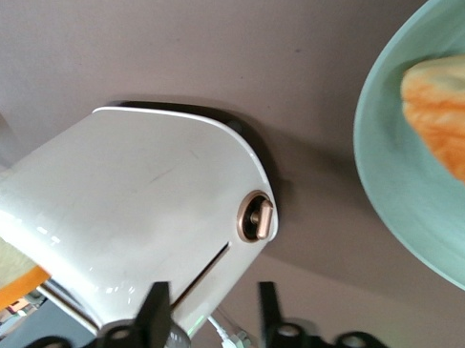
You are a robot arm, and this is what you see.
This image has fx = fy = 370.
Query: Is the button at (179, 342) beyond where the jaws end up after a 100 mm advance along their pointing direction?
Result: Nope.
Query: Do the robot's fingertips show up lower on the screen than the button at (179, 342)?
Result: Nope.
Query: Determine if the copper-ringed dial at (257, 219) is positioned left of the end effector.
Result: Nope.
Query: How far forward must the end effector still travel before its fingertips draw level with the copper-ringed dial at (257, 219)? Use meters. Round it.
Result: Approx. 0.12 m.
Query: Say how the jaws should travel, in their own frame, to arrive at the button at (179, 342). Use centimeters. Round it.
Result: Left by 2 cm, down by 5 cm and forward by 4 cm.
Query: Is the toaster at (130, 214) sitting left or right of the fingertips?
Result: Left.
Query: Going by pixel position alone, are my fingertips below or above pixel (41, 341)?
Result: Above.
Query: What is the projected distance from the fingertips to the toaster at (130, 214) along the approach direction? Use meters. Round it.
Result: Approx. 0.07 m.
